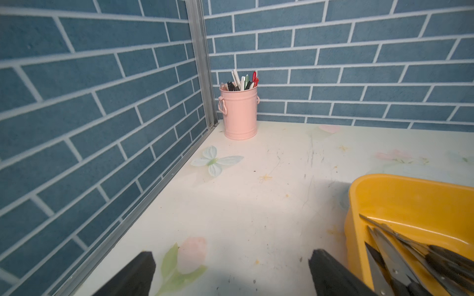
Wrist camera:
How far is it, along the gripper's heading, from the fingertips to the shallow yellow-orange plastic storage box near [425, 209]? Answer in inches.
approximately 3.5 in
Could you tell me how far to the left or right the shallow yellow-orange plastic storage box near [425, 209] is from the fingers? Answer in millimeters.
233 mm right
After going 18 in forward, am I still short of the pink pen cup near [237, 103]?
no
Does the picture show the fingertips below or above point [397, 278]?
above
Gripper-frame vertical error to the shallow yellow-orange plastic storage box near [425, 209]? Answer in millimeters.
52 mm down
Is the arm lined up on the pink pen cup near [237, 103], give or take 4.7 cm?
yes
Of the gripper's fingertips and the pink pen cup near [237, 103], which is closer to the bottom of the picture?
the gripper's fingertips
